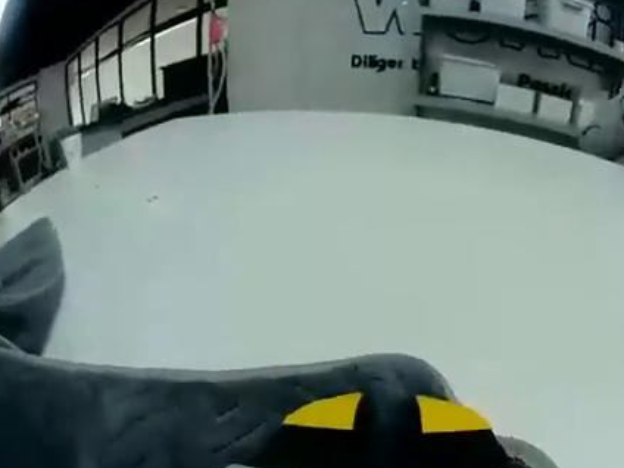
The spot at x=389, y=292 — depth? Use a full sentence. The scene depth at the spot at x=389, y=292 is 182 millimetres.
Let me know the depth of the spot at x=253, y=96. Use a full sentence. Looking through the camera, the spot at x=253, y=96 is about 2593 millimetres away.
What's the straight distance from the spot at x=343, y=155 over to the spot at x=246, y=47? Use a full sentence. Between the spot at x=343, y=155 and the spot at x=246, y=47, the distance is 2558 millimetres.
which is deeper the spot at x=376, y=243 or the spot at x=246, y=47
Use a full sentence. For the spot at x=376, y=243 versus the spot at x=246, y=47, the deeper object is the spot at x=246, y=47.
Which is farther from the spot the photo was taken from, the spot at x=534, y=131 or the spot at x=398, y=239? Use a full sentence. Between the spot at x=534, y=131 and the spot at x=398, y=239, the greater distance from the camera belongs to the spot at x=534, y=131.
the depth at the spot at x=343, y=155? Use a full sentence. From where the picture was taken, the spot at x=343, y=155 is about 430 millimetres away.
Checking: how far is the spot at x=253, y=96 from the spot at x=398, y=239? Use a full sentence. The actual distance between the spot at x=253, y=96 and the spot at x=398, y=239 is close to 2738 millimetres.
